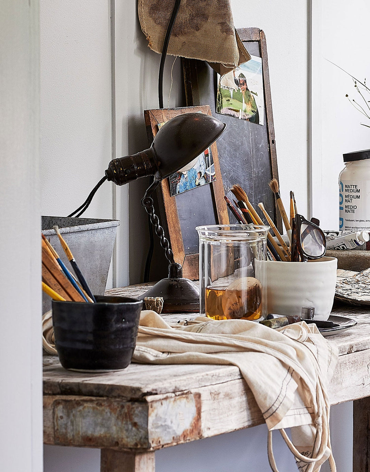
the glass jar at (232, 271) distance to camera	4.4ft
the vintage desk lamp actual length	1.1ft
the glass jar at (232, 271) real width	0.3ft
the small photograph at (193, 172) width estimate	0.4ft
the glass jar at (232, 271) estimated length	0.5ft
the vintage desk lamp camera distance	5.0ft
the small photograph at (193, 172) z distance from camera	6.1ft
